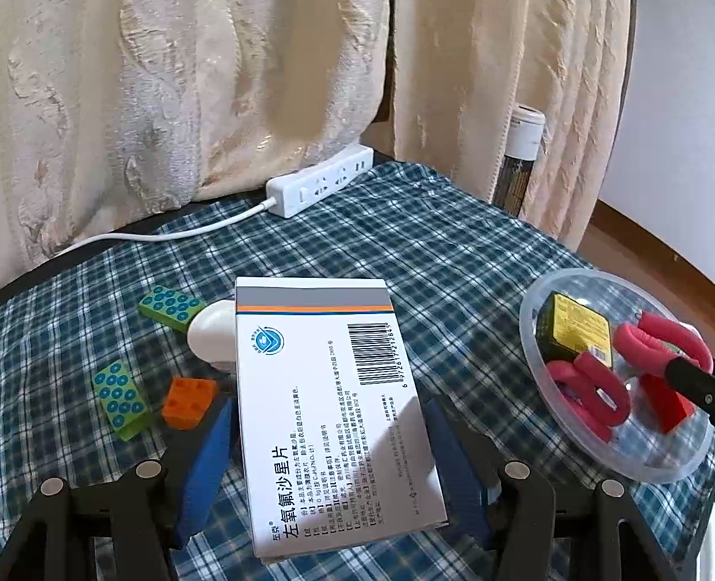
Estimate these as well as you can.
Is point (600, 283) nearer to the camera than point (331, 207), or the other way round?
Point (600, 283).
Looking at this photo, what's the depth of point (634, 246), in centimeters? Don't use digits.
One hundred ninety-four centimetres.
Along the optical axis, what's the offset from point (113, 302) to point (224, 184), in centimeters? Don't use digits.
Twelve centimetres.
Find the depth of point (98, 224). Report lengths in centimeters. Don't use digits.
Thirty-six centimetres.
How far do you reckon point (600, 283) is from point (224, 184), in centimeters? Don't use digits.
Forty-five centimetres.
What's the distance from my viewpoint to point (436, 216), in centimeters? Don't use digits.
Forty-three centimetres.
